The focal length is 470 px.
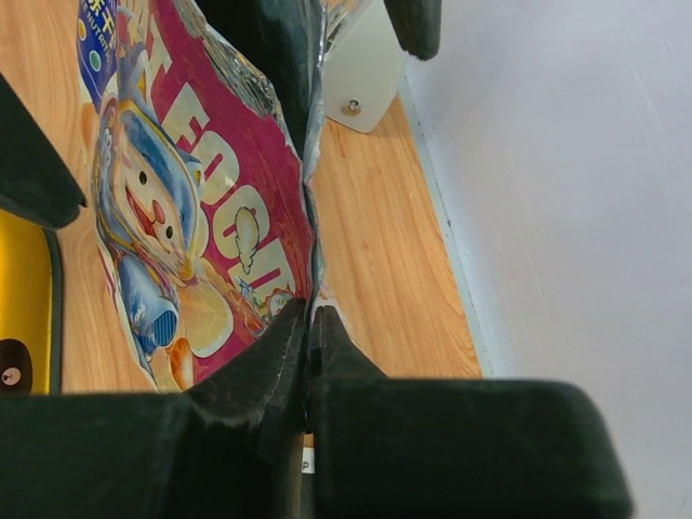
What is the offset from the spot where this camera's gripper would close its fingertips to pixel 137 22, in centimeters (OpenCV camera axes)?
(-6.3, -10.1, 1.1)

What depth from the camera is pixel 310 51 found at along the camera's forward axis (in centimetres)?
12.3

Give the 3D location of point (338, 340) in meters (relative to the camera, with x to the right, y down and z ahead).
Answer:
(-0.002, 0.019, 0.107)

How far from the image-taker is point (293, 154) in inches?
5.05

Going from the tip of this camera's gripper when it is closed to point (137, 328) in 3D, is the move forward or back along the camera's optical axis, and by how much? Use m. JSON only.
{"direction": "forward", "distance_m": 0.106}

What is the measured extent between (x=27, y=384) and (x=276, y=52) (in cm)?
32.0

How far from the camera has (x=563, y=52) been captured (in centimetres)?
39.0

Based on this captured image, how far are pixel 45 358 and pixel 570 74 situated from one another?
47.6 cm

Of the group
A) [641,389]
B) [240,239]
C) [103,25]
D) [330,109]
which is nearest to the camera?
[240,239]

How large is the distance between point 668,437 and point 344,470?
42.5 centimetres

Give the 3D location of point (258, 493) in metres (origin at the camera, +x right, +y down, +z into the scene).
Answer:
(-0.012, 0.031, 0.062)

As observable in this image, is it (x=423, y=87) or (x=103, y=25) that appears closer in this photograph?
(x=103, y=25)

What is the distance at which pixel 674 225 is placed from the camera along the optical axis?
0.334 m

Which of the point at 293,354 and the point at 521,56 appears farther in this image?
the point at 521,56

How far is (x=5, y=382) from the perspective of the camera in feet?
1.012

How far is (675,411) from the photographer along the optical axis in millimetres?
350

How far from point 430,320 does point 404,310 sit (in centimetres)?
3.2

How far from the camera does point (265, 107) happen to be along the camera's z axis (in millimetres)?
131

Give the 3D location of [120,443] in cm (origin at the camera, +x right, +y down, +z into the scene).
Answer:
(-1.6, 1.3, 3.2)

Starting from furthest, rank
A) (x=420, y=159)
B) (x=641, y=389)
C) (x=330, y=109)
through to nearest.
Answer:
(x=420, y=159), (x=330, y=109), (x=641, y=389)

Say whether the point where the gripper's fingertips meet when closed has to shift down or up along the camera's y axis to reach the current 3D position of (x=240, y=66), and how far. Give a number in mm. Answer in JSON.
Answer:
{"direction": "up", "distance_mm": 72}

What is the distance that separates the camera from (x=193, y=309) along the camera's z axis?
205 millimetres

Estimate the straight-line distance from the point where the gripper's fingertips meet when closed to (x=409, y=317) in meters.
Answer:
0.348

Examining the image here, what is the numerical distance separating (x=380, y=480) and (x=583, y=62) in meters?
0.430

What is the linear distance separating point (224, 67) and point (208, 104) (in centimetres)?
1.6

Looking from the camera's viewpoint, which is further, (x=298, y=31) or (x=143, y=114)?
(x=143, y=114)

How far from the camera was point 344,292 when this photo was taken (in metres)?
0.465
